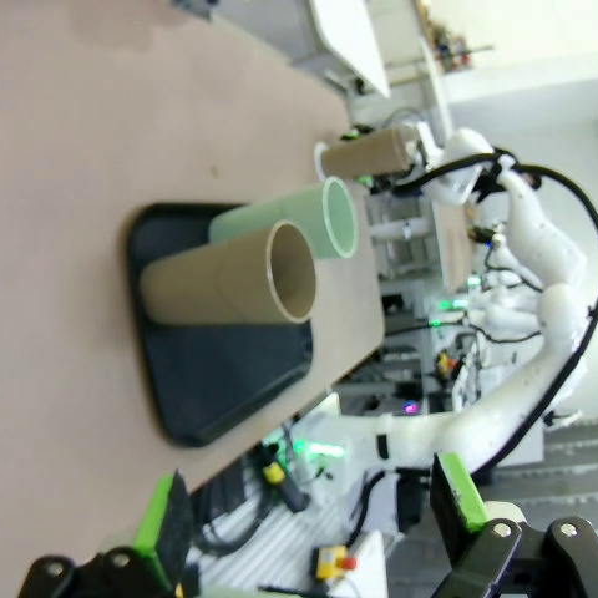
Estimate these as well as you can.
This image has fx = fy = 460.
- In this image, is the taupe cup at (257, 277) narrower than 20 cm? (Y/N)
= Y
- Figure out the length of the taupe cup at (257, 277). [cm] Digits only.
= 16.7
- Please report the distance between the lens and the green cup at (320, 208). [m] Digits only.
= 0.447
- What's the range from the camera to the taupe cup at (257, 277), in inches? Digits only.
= 13.7
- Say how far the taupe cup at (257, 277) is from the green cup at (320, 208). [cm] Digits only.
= 13.8
